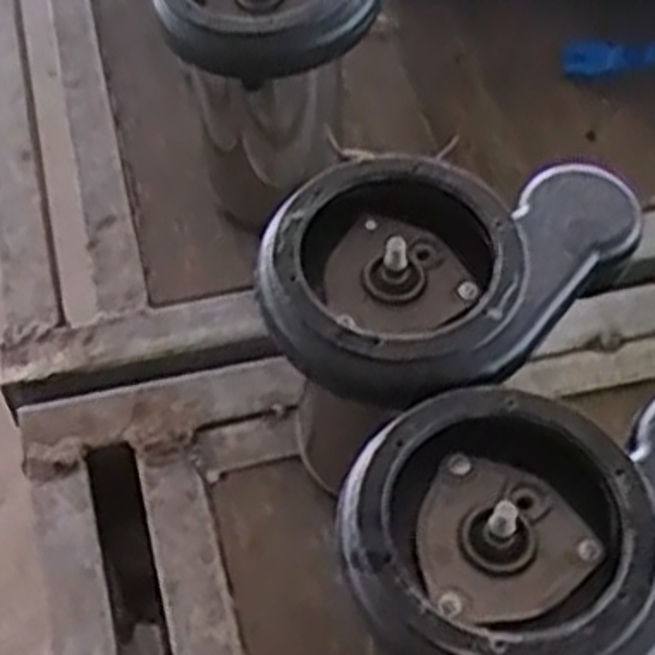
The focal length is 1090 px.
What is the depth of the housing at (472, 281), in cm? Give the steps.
Endpoints: (258, 252), (635, 252)
Physical size: about 17.1 cm
Size in the image = 635 - 258 = 377 px
Depth = focal length * physical size / size in the image = 1090 * 17.1 / 377 = 49.4 cm
